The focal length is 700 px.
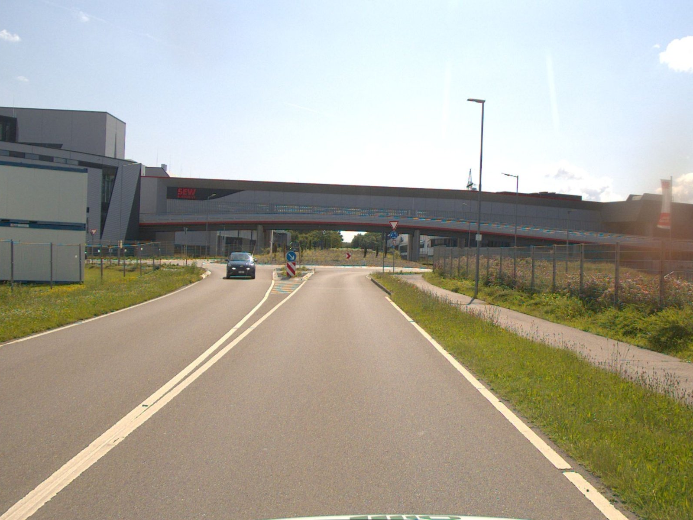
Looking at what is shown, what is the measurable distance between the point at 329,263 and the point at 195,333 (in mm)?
53739

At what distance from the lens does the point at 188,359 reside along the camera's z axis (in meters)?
10.1

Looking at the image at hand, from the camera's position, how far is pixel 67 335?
12933 millimetres

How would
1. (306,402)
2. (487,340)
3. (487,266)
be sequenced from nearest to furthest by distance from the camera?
1. (306,402)
2. (487,340)
3. (487,266)

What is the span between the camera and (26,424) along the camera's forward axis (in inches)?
246

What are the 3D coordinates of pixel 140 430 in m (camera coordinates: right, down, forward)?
(-1.77, 1.40, 6.09)

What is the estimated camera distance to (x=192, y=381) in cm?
873

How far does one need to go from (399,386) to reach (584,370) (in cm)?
213

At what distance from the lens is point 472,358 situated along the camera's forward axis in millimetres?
10054

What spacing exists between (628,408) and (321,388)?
3.24 m

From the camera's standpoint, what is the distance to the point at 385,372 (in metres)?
9.02

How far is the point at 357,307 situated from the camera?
65.3ft

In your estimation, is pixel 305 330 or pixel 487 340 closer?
pixel 487 340

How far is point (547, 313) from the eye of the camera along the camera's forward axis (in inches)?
757

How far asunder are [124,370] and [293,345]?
3.21m

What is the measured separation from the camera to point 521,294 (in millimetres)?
24319

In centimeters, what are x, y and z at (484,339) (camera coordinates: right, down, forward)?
(232, 128, 1173)

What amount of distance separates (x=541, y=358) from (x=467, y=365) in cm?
102

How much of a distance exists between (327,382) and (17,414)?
334 cm

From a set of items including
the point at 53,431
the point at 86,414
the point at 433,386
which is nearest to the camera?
the point at 53,431

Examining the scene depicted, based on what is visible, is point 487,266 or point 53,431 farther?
point 487,266

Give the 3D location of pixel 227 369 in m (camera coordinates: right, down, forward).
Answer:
(-1.58, 1.39, 9.36)

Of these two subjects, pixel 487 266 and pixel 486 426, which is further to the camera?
pixel 487 266
